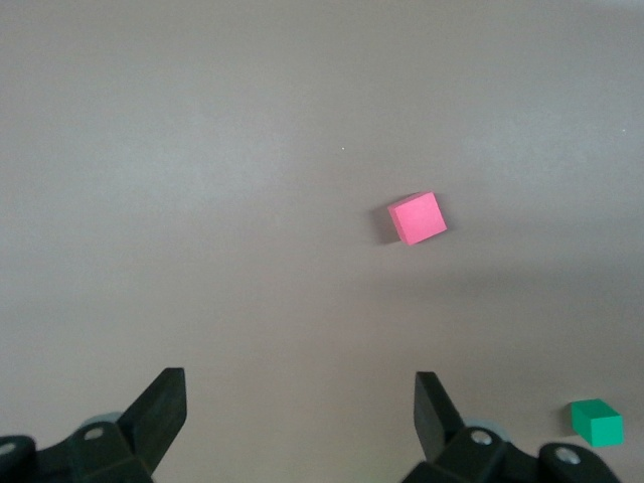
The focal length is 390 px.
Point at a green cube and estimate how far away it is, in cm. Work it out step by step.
Pixel: (598, 423)
Endpoints: (596, 399), (598, 445)
Span in pixels = √((598 − 596)² + (445 − 399)²) = 46 px
True span ≈ 7.1 cm
Distance = focal length × true span / span in pixels = 390 × 7.1 / 46 = 60.2 cm
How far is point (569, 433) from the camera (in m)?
0.667
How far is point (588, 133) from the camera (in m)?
0.597
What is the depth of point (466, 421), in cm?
66.6
